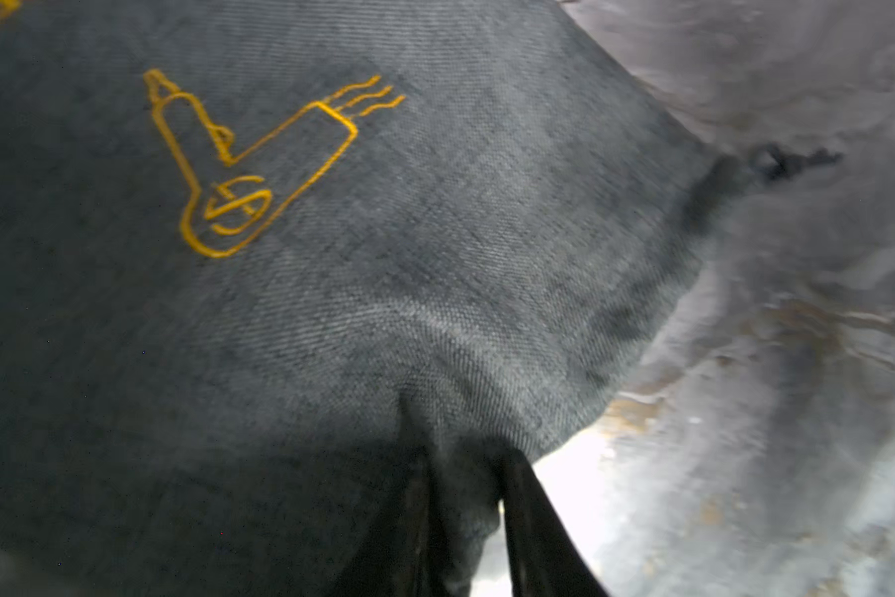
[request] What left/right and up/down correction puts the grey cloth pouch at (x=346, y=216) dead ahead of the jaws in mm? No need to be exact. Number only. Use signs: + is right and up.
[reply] [-35, +61]
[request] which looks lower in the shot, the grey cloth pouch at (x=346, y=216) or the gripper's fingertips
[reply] the gripper's fingertips
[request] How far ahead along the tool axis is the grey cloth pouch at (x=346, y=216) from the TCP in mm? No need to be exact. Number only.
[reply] 29
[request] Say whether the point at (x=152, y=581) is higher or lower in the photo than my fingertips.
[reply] lower
